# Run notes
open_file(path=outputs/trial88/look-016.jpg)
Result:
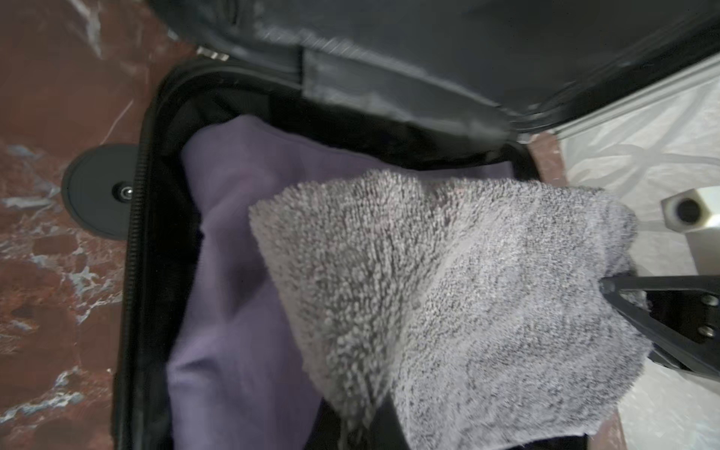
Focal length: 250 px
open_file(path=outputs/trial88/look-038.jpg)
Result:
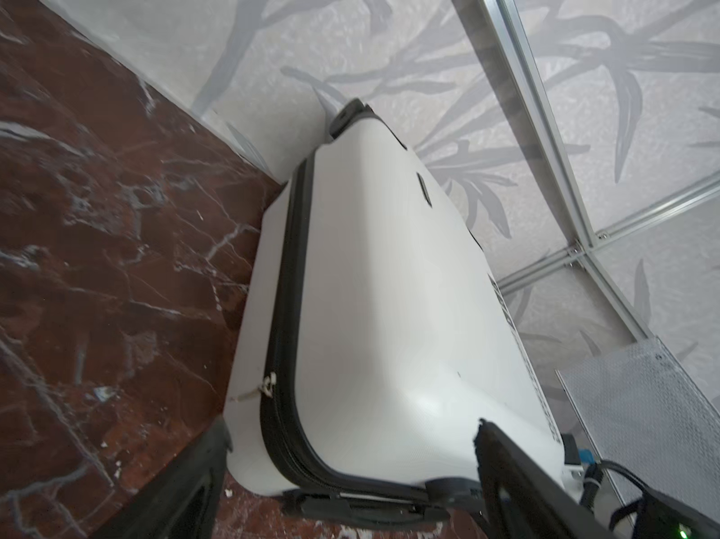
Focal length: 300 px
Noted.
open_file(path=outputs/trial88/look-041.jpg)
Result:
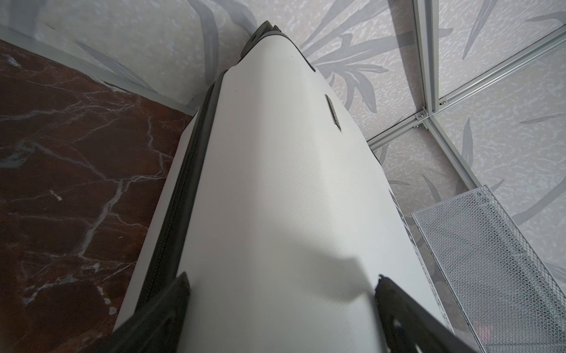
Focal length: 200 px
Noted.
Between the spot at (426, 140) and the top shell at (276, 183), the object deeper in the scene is the spot at (426, 140).
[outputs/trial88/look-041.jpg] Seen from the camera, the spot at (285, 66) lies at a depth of 161 mm.
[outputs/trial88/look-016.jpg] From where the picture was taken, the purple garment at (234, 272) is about 131 mm away.
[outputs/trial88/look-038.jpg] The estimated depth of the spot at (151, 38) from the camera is 391 mm.
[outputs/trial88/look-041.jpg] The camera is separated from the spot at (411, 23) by 382 mm.
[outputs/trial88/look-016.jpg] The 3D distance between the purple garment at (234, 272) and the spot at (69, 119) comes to 179 mm.
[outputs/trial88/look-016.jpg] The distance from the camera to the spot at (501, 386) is 170 mm.
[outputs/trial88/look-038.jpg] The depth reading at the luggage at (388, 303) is 193 mm.
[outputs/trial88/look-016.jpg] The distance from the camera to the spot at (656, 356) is 210 mm.
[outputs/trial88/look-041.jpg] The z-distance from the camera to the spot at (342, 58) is 409 mm.
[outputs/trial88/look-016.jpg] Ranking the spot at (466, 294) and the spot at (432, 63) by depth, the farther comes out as the spot at (432, 63).
